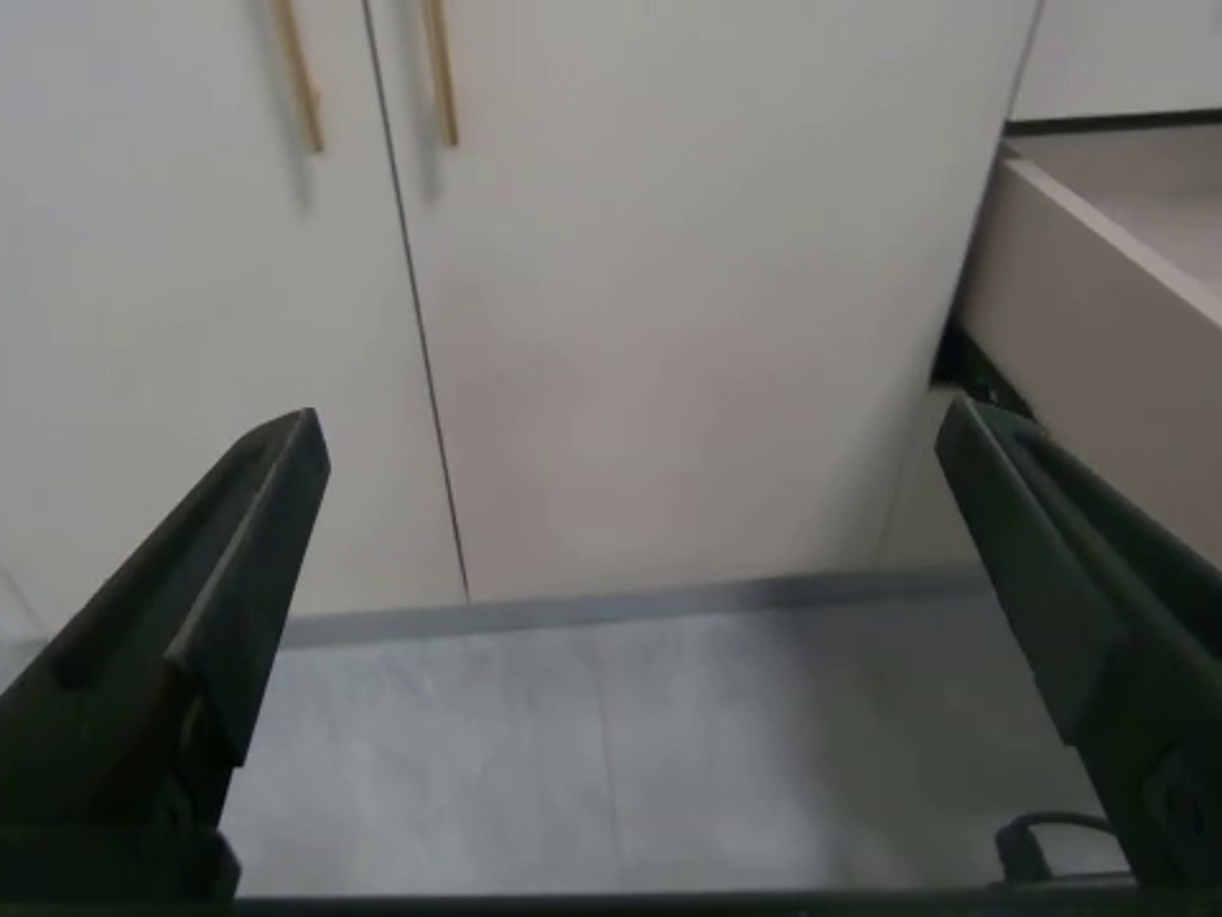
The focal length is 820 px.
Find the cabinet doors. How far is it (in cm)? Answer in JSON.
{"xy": [607, 258], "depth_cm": 56.2}
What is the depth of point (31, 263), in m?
0.52
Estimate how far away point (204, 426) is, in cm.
61.2
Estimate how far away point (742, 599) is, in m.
0.90
